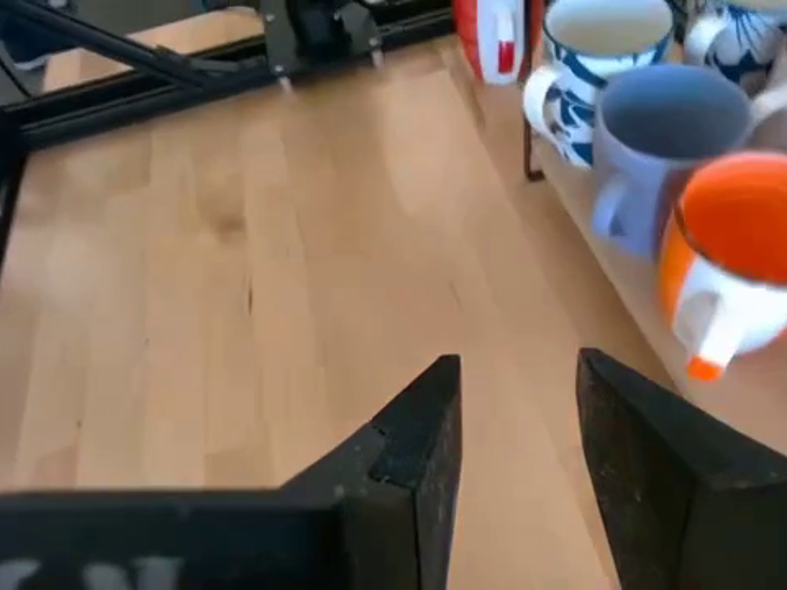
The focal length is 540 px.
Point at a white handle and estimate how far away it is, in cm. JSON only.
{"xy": [546, 74], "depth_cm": 34.3}
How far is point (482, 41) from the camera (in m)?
0.50
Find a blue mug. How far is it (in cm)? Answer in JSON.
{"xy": [607, 35], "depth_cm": 34.3}
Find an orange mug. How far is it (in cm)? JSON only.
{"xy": [768, 231], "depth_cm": 28.9}
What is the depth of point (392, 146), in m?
0.53
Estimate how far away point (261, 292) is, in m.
0.45
